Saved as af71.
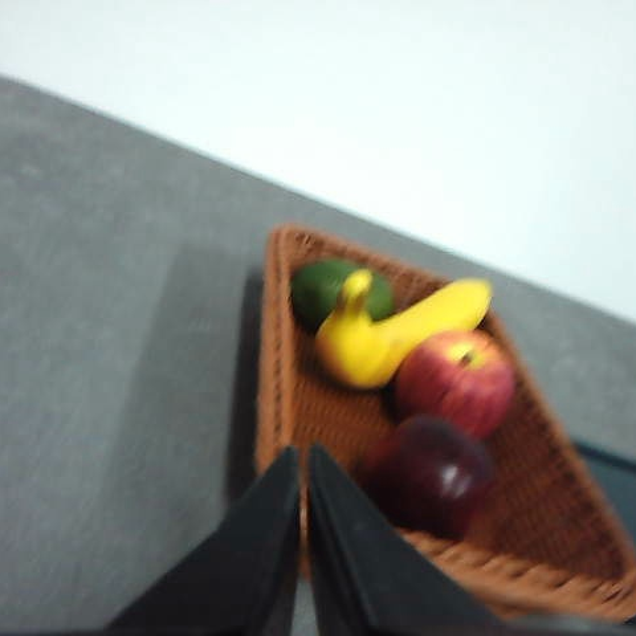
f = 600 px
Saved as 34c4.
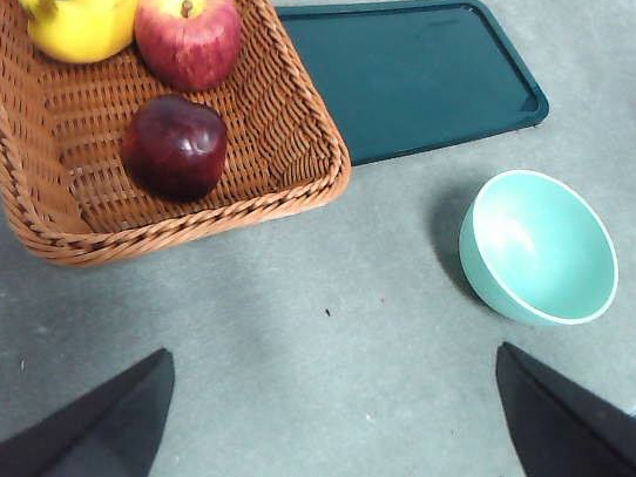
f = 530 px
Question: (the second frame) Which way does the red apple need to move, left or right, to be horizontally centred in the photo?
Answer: right

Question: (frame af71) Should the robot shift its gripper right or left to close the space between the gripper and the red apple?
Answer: right

